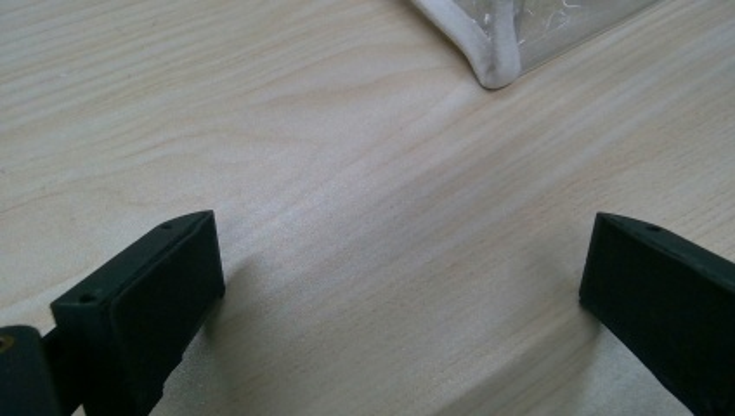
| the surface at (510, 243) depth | 11 centimeters |
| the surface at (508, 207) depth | 11 centimeters |
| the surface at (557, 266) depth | 11 centimeters |
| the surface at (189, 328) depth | 8 centimeters |
